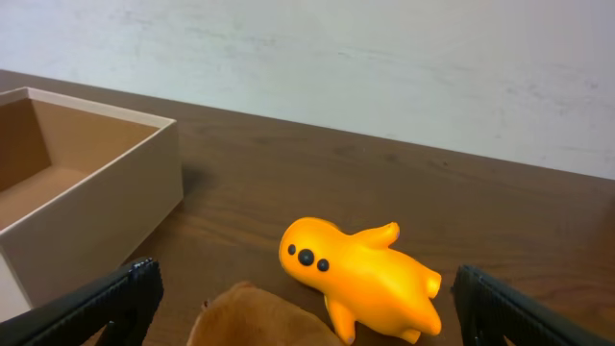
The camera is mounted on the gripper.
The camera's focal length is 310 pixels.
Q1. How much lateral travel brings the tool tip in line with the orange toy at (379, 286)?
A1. right: 2.2 inches

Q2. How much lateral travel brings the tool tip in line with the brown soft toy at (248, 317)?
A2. left: 1.4 inches

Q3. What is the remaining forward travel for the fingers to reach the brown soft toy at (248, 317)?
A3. 2.7 inches

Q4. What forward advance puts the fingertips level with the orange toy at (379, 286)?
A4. 4.2 inches

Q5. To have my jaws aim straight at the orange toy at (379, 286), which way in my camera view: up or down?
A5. down

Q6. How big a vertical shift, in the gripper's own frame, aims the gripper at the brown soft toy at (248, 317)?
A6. down: 3.7 inches

